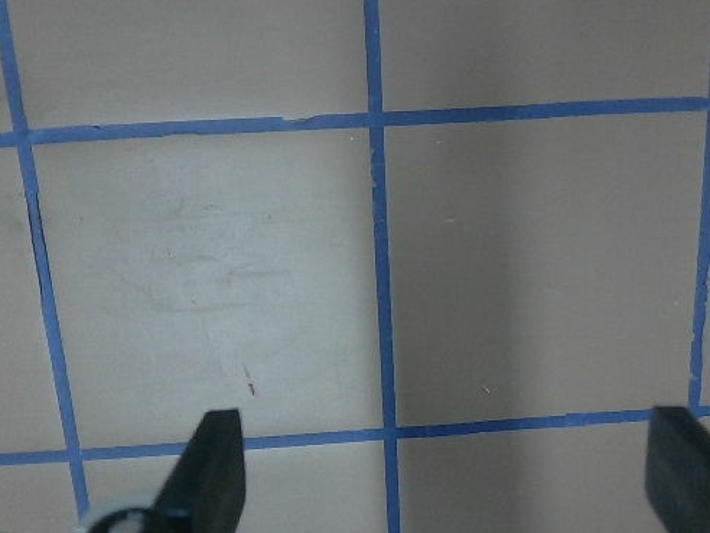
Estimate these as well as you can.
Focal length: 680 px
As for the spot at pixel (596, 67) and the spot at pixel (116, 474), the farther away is the spot at pixel (116, 474).
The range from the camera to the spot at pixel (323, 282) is 19.5 in.
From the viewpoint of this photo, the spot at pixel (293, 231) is 19.1 in away.
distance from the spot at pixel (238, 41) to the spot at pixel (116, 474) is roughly 13.3 in
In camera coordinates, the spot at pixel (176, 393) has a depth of 20.3 in.
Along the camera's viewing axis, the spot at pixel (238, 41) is 17.8 in out.
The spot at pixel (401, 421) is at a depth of 20.6 in.
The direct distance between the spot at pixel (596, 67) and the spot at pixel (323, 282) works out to 9.6 in.
